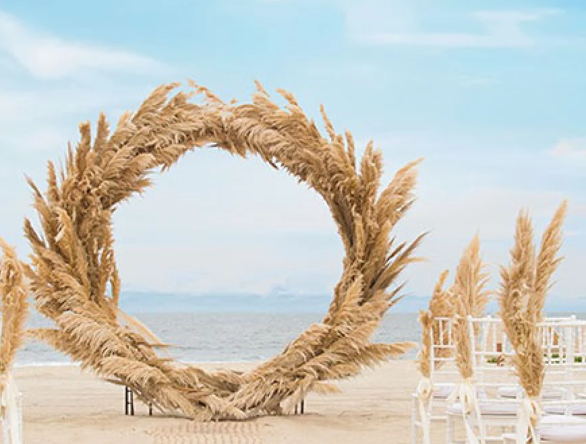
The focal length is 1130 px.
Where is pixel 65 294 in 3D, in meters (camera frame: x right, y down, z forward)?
(-2.39, 0.76, 11.79)

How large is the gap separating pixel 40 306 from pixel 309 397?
437 centimetres

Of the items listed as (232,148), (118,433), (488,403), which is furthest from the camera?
(232,148)

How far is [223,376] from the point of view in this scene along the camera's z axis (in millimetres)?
12064

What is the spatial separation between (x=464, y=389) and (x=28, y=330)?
4.87 m

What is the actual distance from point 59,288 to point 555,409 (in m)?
6.15

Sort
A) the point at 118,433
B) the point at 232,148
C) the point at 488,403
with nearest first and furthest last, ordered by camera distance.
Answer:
the point at 488,403 < the point at 118,433 < the point at 232,148

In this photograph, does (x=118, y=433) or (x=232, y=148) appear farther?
(x=232, y=148)

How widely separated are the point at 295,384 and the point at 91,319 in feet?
7.38

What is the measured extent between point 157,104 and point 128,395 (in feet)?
10.5

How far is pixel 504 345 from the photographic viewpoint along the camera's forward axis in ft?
27.7

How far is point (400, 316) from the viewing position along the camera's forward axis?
74659mm

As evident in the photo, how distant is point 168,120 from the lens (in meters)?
12.3

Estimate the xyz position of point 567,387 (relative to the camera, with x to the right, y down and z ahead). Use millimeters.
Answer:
(1850, 1121, 7678)

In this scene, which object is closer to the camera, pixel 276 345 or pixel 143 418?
pixel 143 418

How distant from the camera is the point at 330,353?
39.1ft

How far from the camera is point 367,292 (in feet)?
39.8

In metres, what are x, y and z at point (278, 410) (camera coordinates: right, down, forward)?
(-0.16, 2.08, 12.42)

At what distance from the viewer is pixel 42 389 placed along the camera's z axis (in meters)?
16.4

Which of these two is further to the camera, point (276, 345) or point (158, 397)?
point (276, 345)

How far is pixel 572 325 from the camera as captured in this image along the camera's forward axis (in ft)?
19.3

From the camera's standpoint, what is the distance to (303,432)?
35.9 ft

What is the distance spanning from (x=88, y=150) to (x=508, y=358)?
6699 mm
